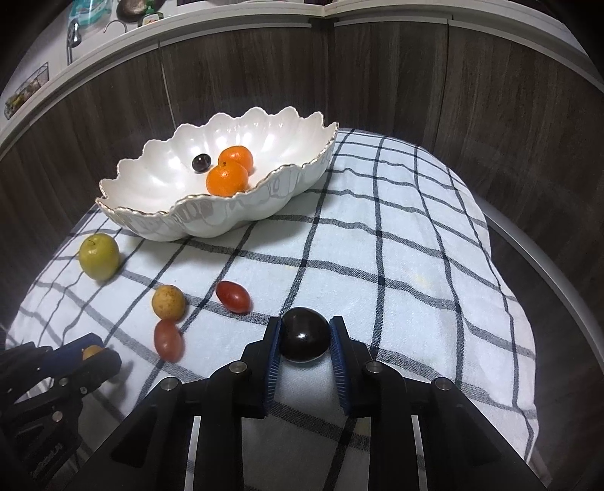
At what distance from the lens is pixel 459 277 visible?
15.1 cm

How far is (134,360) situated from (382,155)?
0.378 meters

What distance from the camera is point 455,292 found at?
141mm

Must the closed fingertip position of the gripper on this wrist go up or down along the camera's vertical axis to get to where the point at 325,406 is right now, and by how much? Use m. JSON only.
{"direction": "down", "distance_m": 0.042}

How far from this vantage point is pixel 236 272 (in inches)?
6.99

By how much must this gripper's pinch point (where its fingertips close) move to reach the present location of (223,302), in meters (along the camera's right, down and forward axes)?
(-0.056, -0.009, 0.021)

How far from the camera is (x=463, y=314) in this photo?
0.421 feet

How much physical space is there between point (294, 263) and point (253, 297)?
1.64 inches

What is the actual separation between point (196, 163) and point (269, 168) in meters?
0.108

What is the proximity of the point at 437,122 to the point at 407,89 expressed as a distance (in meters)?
0.098

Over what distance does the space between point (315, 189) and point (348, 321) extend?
16.2 cm

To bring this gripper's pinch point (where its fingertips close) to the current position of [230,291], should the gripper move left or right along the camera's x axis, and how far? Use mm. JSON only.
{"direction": "left", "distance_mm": 50}

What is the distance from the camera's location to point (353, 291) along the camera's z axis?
0.157 meters

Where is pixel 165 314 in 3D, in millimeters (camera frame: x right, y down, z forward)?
(-94, 36, 134)

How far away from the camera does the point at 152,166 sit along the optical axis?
266 millimetres

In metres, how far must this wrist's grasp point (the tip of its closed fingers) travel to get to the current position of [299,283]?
0.043

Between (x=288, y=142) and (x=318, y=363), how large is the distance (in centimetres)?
28.1

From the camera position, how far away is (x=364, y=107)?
18.70 inches

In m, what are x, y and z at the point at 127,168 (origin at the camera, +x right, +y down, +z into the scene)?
(-0.239, -0.125, 0.227)

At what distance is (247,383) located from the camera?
0.233 ft

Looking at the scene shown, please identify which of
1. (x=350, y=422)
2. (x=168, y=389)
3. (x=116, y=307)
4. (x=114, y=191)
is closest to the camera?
(x=168, y=389)

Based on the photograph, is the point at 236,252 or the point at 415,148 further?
the point at 415,148

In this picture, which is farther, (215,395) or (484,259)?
(484,259)

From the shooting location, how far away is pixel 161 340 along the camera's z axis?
0.121 meters

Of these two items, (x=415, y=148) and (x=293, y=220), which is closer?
(x=293, y=220)

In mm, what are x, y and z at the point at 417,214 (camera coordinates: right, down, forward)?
(111, -46, 206)

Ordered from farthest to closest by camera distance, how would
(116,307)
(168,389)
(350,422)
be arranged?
(116,307), (350,422), (168,389)
